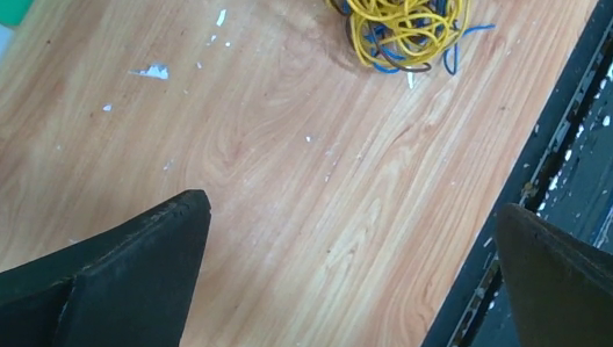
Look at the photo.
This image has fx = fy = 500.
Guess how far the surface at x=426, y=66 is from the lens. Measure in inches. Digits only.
11.6

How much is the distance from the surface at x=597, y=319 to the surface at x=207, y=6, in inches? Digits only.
8.8

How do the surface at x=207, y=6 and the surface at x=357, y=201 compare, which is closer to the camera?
surface at x=207, y=6

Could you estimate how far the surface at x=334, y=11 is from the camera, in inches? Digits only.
10.7

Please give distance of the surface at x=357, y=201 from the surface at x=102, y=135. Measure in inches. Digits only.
5.6

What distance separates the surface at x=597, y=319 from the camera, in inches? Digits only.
3.3

